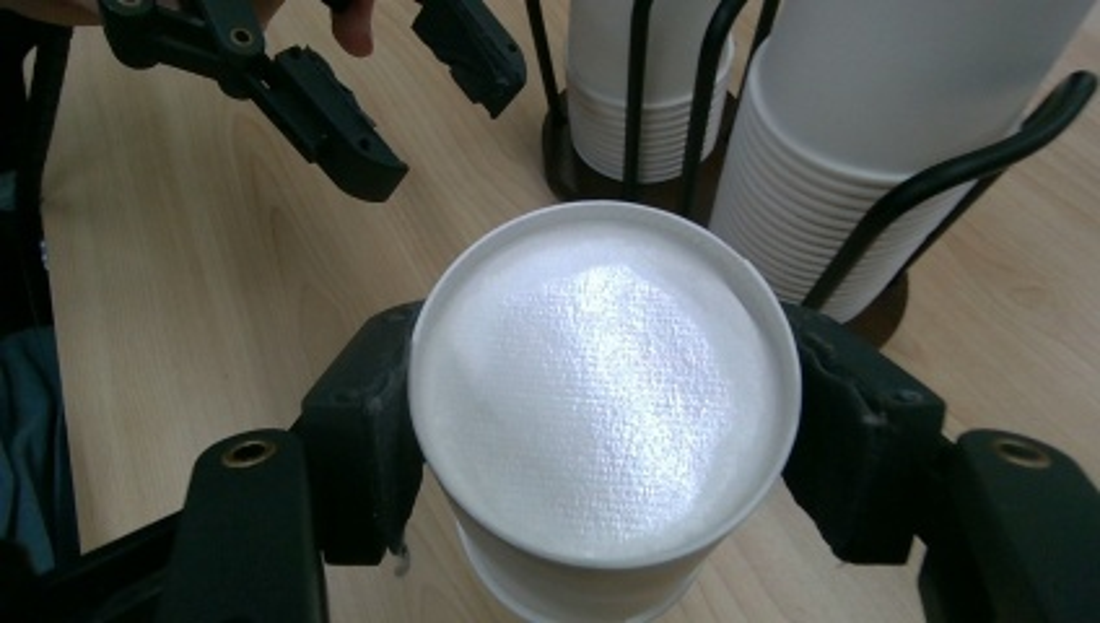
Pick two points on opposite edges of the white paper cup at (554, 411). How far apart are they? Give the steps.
Physical size ≈ 5.2 cm
Edge pixels: (413, 411), (797, 411)
Apparent size = 797 − 413 = 384 px
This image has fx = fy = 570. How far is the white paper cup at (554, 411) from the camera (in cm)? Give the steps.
Distance = focal length × physical size / apparent size = 570 × 5.2 / 384 = 7.7 cm
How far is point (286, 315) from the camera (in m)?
0.28
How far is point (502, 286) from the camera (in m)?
0.09
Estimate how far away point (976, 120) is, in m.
0.14
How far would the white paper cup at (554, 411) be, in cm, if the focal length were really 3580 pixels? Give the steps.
Distance = focal length × physical size / apparent size = 3580 × 5.2 / 384 = 48.5 cm
